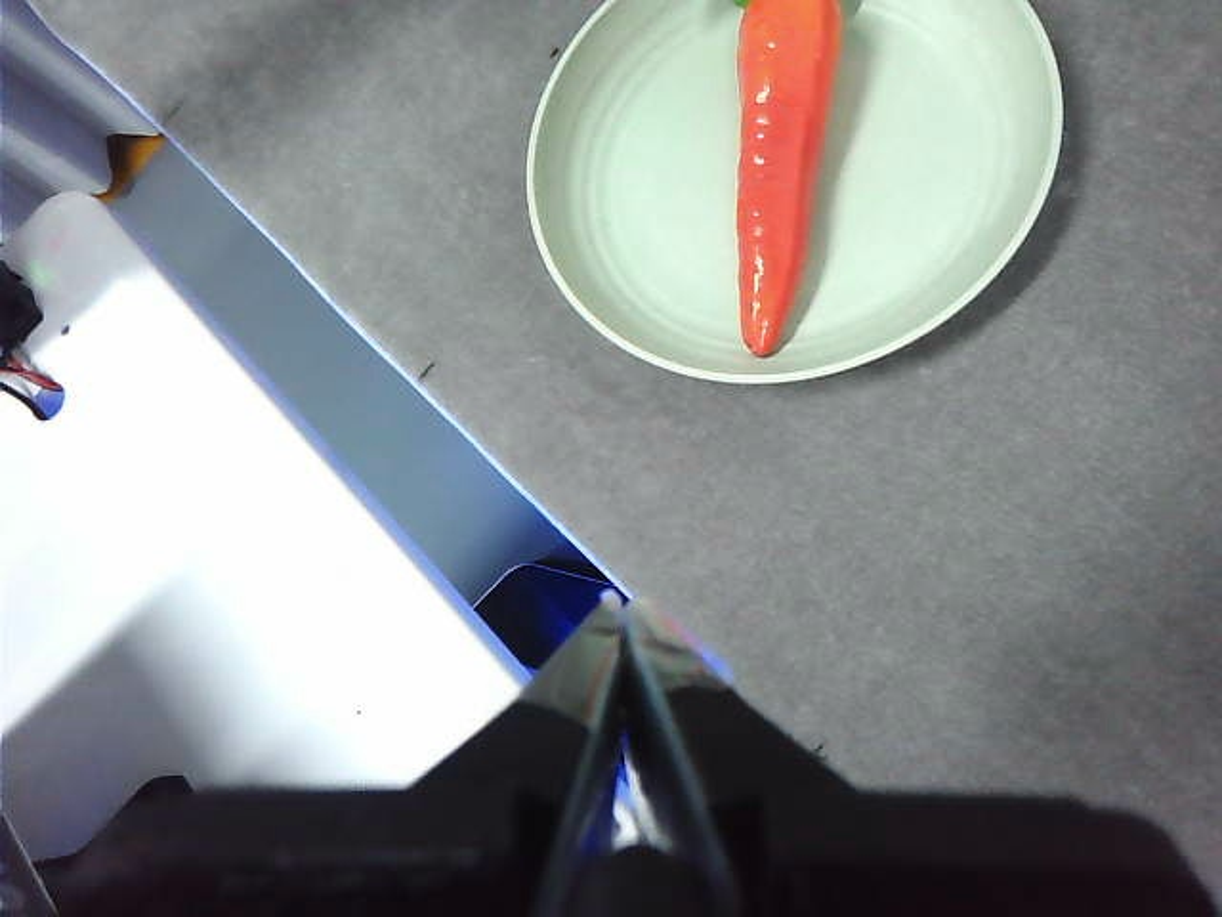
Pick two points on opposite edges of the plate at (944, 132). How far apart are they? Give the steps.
True span ~ 18.9 cm
Edges: (529, 191), (1047, 191)
Span in pixels = 1047 - 529 = 518 px
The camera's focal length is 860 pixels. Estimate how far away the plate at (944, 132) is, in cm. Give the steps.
Distance from the camera = focal length * true span / span in pixels = 860 * 18.9 / 518 = 31.4 cm
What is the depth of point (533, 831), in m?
0.066
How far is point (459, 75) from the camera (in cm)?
40.0
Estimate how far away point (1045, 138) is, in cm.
29.7
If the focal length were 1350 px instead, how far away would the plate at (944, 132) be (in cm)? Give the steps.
Distance from the camera = focal length * true span / span in pixels = 1350 * 18.9 / 518 = 49.3 cm
